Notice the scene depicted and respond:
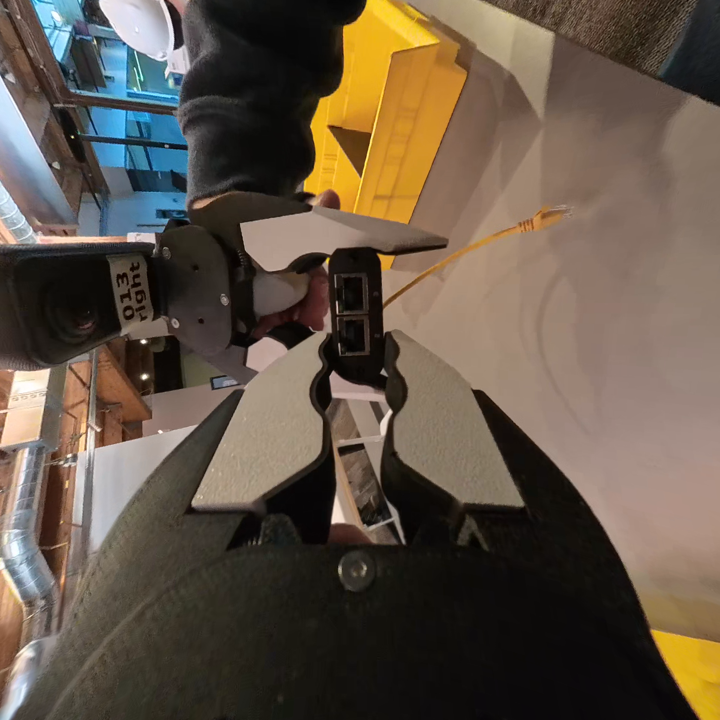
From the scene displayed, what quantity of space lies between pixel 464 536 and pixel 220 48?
0.917 feet

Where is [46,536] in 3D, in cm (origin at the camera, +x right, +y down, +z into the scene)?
(-314.4, 176.8, 302.8)

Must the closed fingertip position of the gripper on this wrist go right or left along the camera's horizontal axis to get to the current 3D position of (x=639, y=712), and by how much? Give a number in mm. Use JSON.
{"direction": "right", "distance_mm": 34}

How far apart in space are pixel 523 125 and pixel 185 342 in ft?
1.126

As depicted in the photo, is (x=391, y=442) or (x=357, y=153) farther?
(x=357, y=153)

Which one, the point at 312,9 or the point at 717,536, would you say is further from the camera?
the point at 717,536

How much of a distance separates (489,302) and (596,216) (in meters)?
0.126

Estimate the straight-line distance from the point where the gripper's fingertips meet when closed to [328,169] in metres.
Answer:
0.518

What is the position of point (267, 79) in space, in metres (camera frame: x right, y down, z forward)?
(-0.060, -0.182, 0.196)

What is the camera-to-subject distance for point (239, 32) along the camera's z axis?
18.3 cm

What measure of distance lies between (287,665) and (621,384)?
304 millimetres

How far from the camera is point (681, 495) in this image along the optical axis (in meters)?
0.224

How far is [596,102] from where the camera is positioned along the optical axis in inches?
8.95

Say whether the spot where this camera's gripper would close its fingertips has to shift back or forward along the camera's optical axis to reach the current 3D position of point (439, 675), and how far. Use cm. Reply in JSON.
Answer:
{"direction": "back", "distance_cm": 10.4}

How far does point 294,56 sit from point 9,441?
3985 mm

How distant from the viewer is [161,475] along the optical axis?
0.223 ft

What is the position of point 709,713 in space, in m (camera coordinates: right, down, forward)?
(0.196, 0.198, 0.169)

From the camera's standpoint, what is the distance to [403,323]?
1.730ft

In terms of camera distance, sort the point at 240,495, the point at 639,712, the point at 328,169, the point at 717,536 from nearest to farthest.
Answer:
the point at 639,712 → the point at 240,495 → the point at 717,536 → the point at 328,169

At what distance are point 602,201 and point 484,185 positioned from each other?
0.127 m

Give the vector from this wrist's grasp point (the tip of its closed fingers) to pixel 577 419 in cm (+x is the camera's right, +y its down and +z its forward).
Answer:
(20.3, 6.6, 14.0)

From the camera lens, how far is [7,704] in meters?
1.841

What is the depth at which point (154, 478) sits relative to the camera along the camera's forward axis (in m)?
0.067

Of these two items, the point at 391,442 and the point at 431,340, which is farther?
the point at 431,340

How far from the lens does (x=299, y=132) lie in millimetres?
223

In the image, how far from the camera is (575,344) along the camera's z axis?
0.273 metres

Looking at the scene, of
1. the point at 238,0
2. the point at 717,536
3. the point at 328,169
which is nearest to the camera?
the point at 238,0
